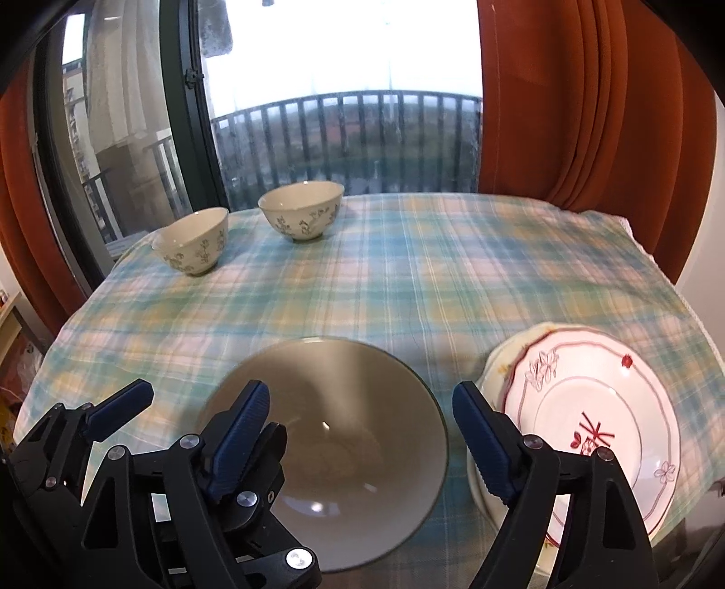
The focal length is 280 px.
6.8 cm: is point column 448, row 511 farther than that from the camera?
yes
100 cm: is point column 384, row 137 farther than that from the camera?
no
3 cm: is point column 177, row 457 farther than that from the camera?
yes
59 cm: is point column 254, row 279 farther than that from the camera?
no
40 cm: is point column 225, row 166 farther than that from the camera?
yes
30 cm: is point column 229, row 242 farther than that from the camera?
yes
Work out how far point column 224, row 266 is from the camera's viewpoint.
36.5 cm
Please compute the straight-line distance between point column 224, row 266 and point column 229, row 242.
8.0 cm
